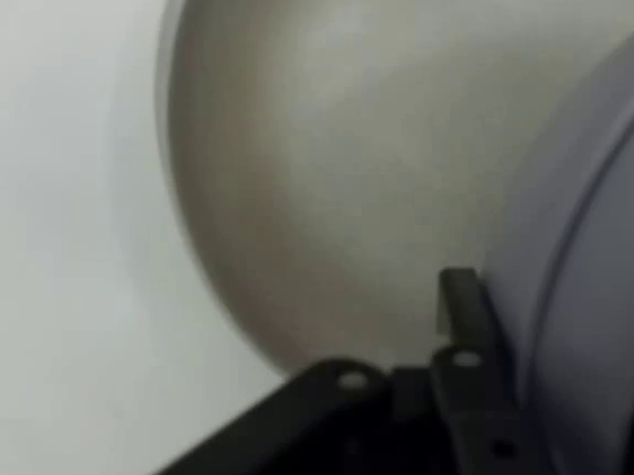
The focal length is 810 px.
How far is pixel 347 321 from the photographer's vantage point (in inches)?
11.75

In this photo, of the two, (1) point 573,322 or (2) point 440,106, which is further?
(2) point 440,106

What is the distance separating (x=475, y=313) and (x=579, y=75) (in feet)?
0.573

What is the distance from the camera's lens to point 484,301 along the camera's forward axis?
0.150 meters

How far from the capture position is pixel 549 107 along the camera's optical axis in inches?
11.47

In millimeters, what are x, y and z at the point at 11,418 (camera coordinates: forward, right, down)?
(323, -118, 71)

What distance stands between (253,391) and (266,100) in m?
0.119

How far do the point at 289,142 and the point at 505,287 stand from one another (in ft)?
0.518

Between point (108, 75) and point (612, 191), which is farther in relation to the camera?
point (108, 75)

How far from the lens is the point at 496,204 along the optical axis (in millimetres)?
299

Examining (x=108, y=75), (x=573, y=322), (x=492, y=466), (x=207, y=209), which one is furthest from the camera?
(x=108, y=75)

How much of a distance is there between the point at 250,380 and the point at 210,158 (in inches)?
4.02

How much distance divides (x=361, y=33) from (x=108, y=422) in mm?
181

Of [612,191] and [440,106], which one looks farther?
[440,106]

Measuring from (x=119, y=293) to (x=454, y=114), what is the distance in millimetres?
142

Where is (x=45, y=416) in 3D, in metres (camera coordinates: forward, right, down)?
(0.324, -0.106, 0.070)

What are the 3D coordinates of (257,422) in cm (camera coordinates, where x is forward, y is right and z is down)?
(11.0, -0.8, 2.5)

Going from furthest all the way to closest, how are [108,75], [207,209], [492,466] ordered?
[108,75] > [207,209] > [492,466]

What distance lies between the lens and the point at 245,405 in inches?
12.96

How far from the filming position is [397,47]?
0.927ft

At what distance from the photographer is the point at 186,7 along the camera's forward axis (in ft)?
0.792

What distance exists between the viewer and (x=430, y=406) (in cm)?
12.2

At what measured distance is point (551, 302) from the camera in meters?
0.127
